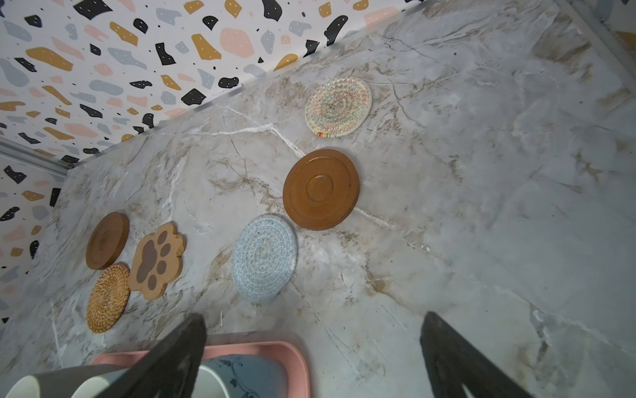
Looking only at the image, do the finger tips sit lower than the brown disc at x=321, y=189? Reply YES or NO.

YES.

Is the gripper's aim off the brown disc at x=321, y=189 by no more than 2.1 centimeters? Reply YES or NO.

NO

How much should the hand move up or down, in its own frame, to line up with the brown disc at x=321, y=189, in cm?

Move 4.2 centimeters down.

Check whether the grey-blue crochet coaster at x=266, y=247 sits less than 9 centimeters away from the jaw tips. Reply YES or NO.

NO

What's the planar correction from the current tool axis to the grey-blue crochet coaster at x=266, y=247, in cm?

Go 6.1 centimeters left and 10.9 centimeters down.

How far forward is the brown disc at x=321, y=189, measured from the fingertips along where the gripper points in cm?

About 21.5 centimeters, forward only.

